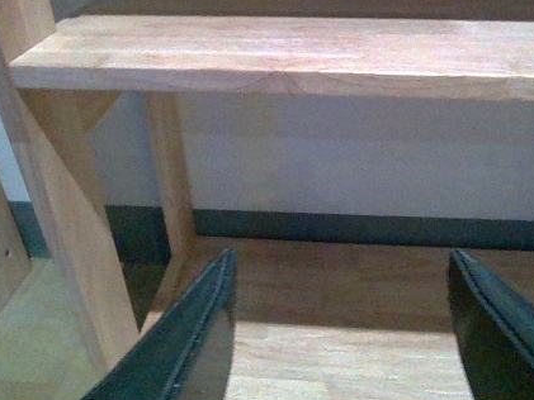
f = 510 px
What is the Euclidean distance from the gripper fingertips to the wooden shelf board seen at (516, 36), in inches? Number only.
12.0
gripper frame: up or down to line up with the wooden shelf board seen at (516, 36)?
down
